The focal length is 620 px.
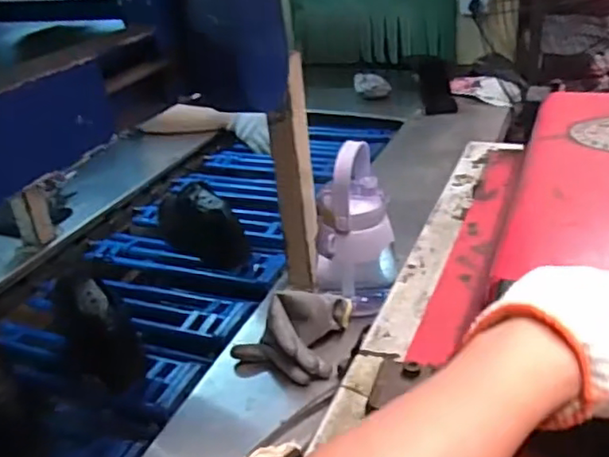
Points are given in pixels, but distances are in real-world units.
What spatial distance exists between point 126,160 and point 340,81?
85.9 cm

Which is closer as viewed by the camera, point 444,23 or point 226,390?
point 226,390

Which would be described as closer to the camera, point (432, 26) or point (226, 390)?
point (226, 390)

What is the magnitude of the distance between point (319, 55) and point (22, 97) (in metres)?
1.765

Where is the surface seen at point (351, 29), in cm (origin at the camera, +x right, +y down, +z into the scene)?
(15.4, -65.8, 203.2)

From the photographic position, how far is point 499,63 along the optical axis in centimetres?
167.4

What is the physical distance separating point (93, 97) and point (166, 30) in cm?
13.0

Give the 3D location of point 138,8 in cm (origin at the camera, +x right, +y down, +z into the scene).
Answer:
(-15.5, -20.6, 58.0)

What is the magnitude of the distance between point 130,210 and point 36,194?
218mm

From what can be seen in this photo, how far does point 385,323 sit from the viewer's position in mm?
573

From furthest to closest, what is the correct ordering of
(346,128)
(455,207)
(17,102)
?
(346,128)
(455,207)
(17,102)

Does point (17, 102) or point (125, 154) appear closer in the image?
point (17, 102)

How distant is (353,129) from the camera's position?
5.202 ft

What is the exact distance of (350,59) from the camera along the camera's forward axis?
6.841ft

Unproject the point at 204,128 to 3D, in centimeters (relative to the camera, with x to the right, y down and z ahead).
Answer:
(-26.9, -27.1, 167.4)

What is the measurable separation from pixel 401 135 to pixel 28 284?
85.1 cm

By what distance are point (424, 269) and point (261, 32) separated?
0.982 feet

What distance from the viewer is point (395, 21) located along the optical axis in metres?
1.965

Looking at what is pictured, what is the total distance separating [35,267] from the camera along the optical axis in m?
1.078

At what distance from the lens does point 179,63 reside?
2.026ft

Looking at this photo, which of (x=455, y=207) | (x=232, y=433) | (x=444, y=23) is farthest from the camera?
(x=444, y=23)

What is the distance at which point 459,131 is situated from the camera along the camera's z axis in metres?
1.443

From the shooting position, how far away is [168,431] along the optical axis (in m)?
0.692
